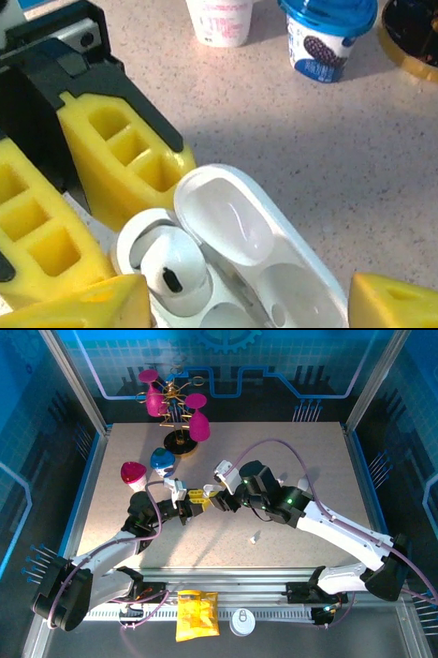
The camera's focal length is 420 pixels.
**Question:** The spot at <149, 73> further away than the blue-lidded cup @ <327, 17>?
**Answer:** Yes.

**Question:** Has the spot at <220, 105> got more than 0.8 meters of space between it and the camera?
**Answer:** No.

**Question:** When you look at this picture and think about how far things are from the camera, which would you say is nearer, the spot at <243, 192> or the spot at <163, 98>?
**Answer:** The spot at <243, 192>.

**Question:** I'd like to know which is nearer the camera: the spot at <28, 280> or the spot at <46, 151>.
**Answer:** The spot at <28, 280>.

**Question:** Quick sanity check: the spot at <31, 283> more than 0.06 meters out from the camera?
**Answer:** Yes.

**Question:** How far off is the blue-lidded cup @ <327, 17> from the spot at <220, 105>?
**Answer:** 0.148 meters.

